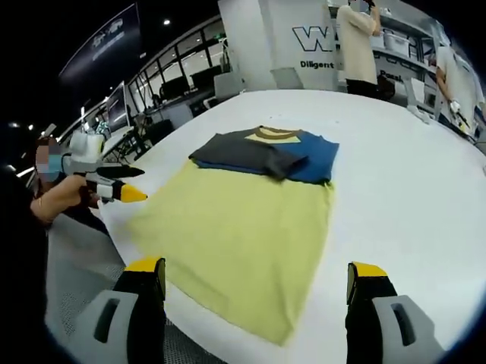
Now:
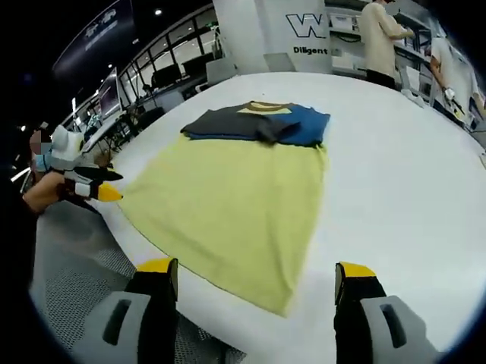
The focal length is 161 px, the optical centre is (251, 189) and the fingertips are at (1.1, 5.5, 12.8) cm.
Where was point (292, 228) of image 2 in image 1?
[296, 269]
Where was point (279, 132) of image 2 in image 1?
[288, 166]
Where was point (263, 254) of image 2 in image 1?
[267, 291]
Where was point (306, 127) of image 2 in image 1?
[314, 161]
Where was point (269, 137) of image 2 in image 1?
[278, 173]
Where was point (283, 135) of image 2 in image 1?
[292, 170]
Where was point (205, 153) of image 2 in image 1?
[213, 185]
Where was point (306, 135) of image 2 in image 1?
[314, 171]
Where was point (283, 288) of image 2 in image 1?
[285, 322]
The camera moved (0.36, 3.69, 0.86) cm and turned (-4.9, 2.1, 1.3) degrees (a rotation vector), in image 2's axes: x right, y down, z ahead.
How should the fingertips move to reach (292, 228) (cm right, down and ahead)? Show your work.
In image 1: (296, 269)
Lens distortion: too large to triangulate
Depth ≈ 16.3 cm
Right of the camera ≈ 4.4 cm
Down from the camera ≈ 4.1 cm
Offset = (right, down, depth) - fingertips = (4.4, 4.1, 16.3) - (1.1, 5.5, 12.8) = (3.3, -1.4, 3.5) cm
Would the fingertips close on that exact spot? no
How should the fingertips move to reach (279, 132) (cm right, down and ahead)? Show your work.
In image 1: (288, 166)
Lens distortion: too large to triangulate
Depth ≈ 27.4 cm
Right of the camera ≈ 5.1 cm
Down from the camera ≈ -10.4 cm
Offset = (right, down, depth) - fingertips = (5.1, -10.4, 27.4) - (1.1, 5.5, 12.8) = (4.0, -15.9, 14.6) cm
Would the fingertips close on that exact spot? no
